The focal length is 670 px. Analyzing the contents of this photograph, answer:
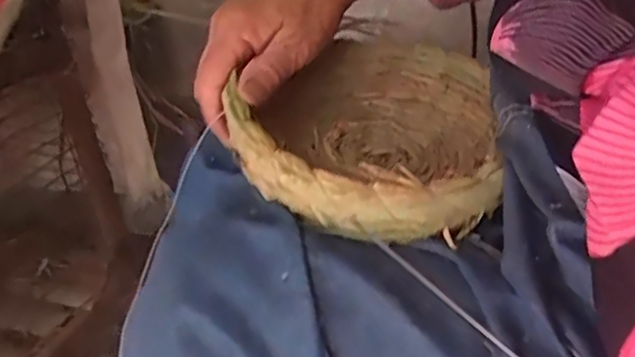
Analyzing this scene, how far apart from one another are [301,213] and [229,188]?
0.083 meters

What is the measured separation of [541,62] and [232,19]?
0.180m

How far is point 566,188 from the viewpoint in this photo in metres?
0.305

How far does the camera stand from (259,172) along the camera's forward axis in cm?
35.9

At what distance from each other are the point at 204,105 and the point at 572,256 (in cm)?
21.8

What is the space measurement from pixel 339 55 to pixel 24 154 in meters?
0.393

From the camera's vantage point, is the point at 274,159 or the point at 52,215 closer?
the point at 274,159

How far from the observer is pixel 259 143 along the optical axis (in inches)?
13.60

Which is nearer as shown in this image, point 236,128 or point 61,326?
point 236,128

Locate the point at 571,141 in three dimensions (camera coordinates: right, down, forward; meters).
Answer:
(0.120, -0.018, 0.316)

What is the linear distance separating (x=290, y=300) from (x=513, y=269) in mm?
108

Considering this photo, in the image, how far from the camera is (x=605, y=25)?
0.257 metres

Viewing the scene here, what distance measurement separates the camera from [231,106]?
37.8 centimetres

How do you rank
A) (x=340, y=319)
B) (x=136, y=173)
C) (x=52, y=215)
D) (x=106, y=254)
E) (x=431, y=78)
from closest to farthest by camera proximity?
1. (x=340, y=319)
2. (x=431, y=78)
3. (x=136, y=173)
4. (x=106, y=254)
5. (x=52, y=215)

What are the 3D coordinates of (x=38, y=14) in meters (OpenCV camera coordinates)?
(-0.266, -0.157, 0.635)

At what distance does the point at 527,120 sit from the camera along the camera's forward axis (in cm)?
33.6

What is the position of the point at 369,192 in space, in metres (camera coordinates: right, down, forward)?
(0.025, 0.007, 0.324)

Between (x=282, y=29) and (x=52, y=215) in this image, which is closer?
(x=282, y=29)

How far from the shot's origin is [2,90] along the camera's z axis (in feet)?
1.988

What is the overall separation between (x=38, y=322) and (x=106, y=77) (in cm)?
27.7

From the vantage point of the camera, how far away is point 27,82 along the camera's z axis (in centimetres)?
65.1

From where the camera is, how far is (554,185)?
1.030 feet

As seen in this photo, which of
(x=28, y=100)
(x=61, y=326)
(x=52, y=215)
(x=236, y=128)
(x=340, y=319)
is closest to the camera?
(x=340, y=319)
